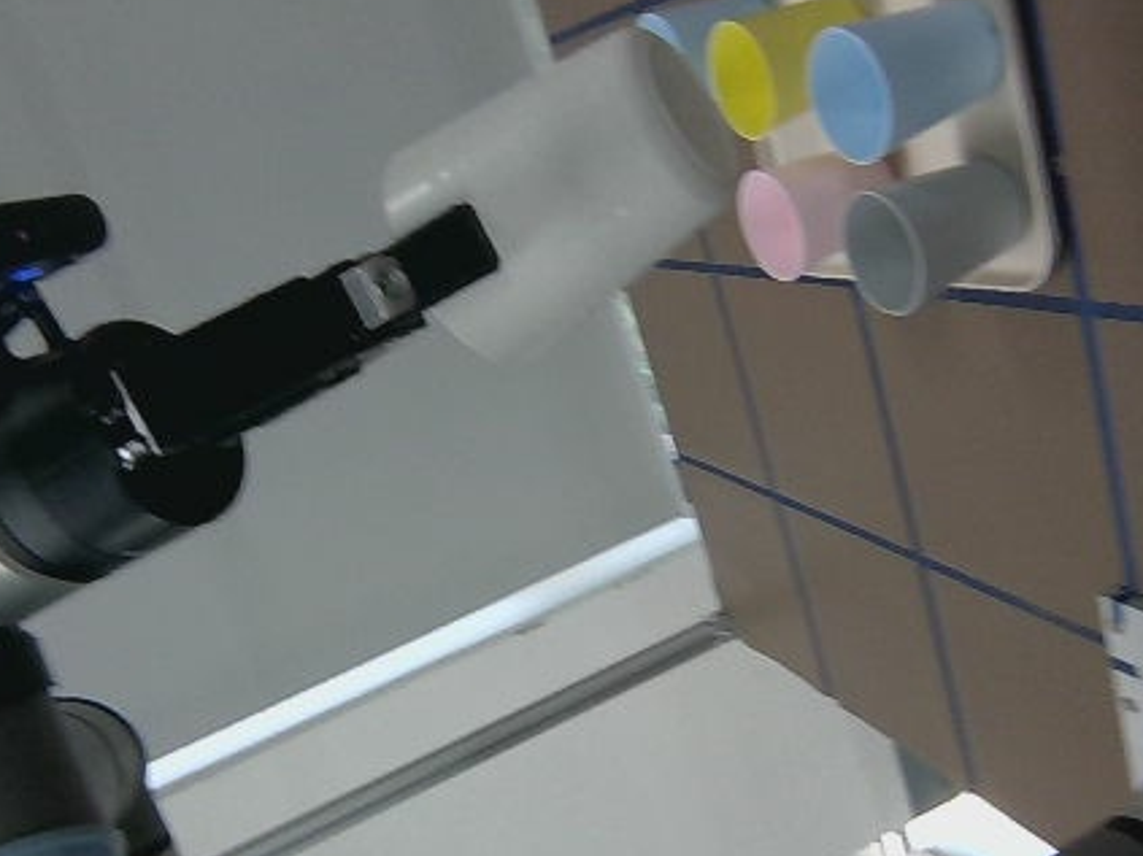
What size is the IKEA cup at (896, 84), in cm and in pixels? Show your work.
True size ≈ 9.3 cm
Opposite edges: (818, 104), (1004, 57)
Size in the image = √((1004 - 818)² + (104 - 57)²) = 192 px
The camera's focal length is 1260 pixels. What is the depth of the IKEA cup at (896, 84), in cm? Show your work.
Distance from the camera = focal length · true size / size in the image = 1260 · 9.3 / 192 = 61.0 cm
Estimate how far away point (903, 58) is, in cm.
60.3
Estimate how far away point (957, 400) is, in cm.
76.0
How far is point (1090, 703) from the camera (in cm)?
76.9
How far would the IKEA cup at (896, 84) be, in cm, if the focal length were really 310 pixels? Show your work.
Distance from the camera = focal length · true size / size in the image = 310 · 9.3 / 192 = 15.0 cm
